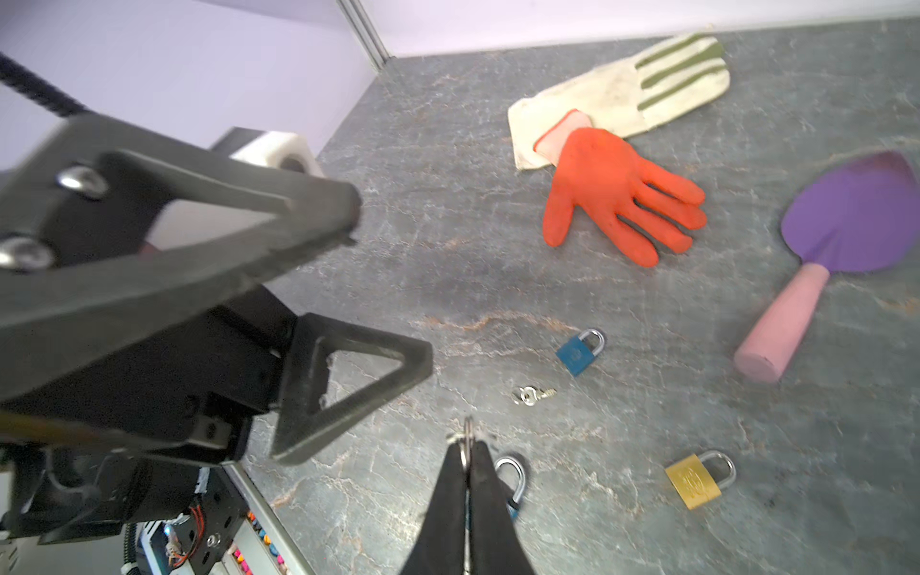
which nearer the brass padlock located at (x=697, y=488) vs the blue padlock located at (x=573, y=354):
the brass padlock
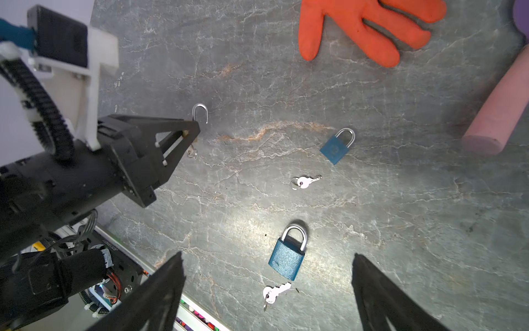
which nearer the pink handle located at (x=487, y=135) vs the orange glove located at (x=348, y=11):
the pink handle
